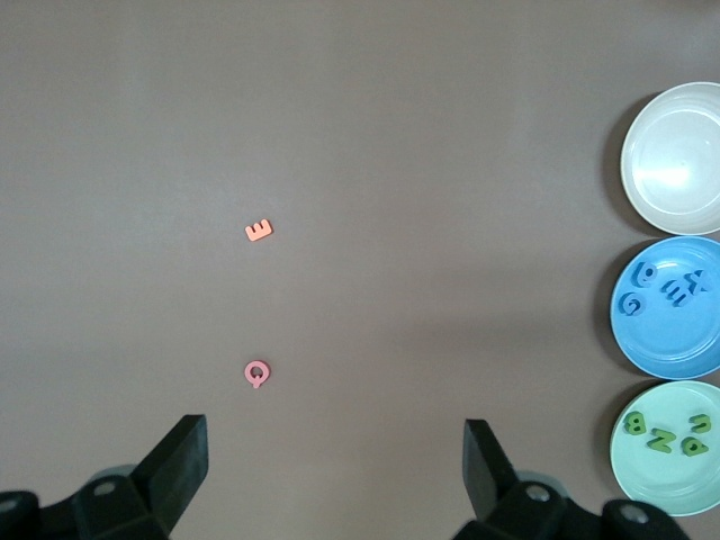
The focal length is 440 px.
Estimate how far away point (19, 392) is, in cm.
60.7
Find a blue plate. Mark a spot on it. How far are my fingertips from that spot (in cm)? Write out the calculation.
Where the fingertips would meet: at (336, 439), depth ≈ 16.4 cm
Blue plate: at (666, 303), depth ≈ 60.6 cm
Ahead = object depth - fingertip depth = 60.6 - 16.4 = 44.2 cm
Right of the fingertips ≈ 43.5 cm
Down from the fingertips ≈ -2.2 cm
Straight-line distance = sqrt(ahead^2 + right^2 + down^2) = sqrt(44.2^2 + 43.5^2 + (-2.2)^2) = 62.1 cm
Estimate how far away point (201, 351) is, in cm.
60.6
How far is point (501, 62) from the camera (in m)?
0.58
